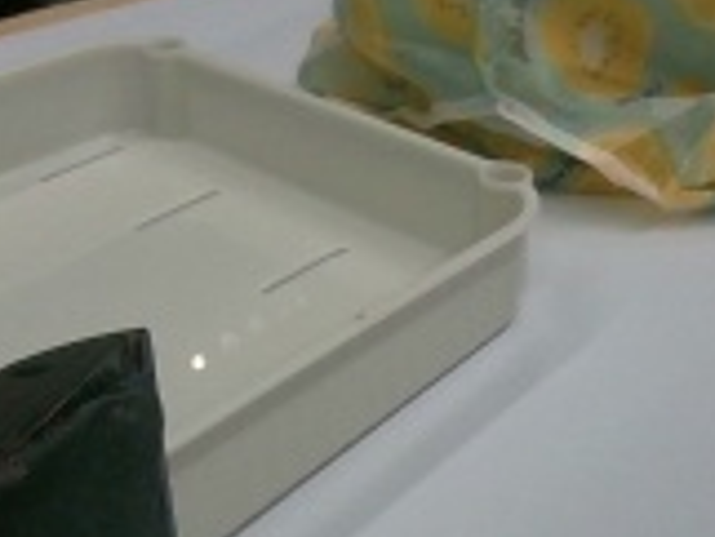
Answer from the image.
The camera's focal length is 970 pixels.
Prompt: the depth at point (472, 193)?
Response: 11.9 inches

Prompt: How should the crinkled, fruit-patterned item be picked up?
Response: Gently, by a loose fold, without tearing it.

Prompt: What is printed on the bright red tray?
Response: The tray is actually a plain pale grey, with no print visible on it.

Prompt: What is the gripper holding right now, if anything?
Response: Nothing that can be seen.

